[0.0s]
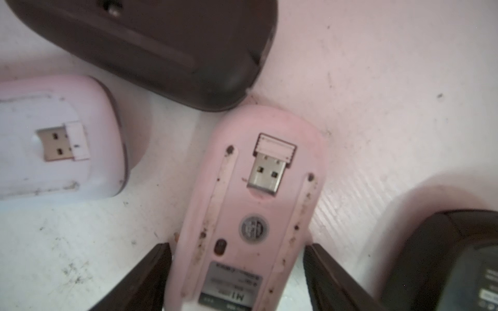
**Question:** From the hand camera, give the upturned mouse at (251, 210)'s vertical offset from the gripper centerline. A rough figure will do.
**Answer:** Just 36mm up.

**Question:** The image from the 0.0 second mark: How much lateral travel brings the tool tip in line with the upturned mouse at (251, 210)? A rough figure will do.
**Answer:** It comes to 4mm to the right.

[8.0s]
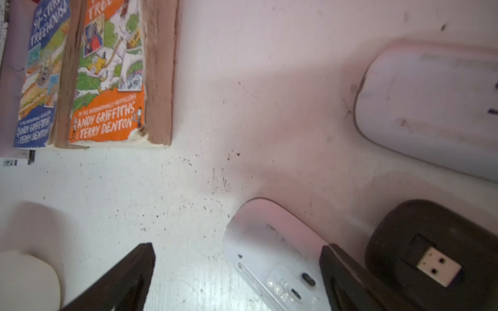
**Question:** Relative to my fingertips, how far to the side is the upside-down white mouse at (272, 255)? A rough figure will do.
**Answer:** Close to 19mm to the right.

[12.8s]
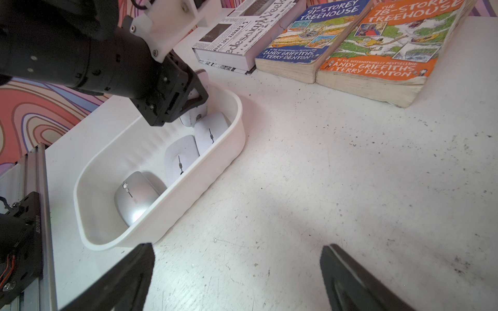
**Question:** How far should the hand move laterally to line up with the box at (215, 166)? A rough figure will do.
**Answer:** Just about 36mm to the left.

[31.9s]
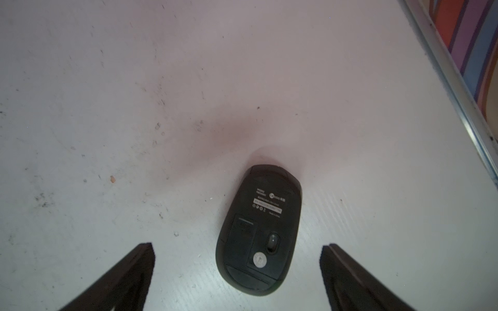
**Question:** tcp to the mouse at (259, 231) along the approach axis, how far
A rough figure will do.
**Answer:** Roughly 36mm ahead of the tips.

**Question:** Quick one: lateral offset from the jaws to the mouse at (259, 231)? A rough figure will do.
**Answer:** Best guess: 14mm to the right.

